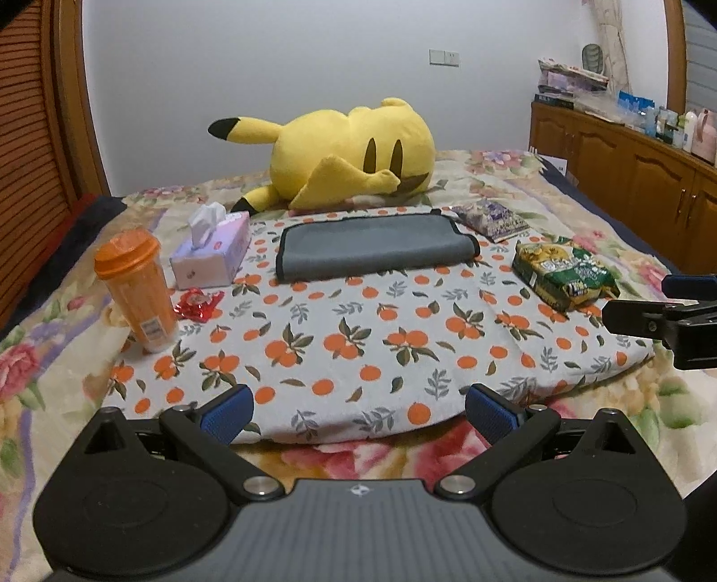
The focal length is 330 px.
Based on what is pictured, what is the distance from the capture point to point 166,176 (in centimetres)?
153.3

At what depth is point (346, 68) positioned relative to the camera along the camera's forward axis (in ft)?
4.505

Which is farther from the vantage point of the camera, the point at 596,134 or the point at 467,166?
the point at 596,134

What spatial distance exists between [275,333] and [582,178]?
1.730 metres

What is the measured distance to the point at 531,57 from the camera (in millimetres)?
1364

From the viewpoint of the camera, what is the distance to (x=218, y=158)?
1549mm

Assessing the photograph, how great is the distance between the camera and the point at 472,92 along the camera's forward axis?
4.964 feet

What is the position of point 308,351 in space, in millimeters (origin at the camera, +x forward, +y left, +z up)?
(351, 57, -44)

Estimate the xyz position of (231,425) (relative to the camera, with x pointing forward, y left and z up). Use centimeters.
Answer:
(11.8, 5.1, -4.6)

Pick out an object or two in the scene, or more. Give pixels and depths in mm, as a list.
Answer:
- floral-quilted bed (580,213): 716 mm

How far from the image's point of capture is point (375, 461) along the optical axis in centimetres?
27.0

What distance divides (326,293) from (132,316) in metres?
0.245

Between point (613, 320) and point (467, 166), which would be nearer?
point (613, 320)

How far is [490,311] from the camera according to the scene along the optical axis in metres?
0.391

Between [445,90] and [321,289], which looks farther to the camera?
[445,90]

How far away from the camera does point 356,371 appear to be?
327mm

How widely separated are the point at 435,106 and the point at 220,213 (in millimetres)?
1564

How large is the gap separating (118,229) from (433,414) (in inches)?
31.63
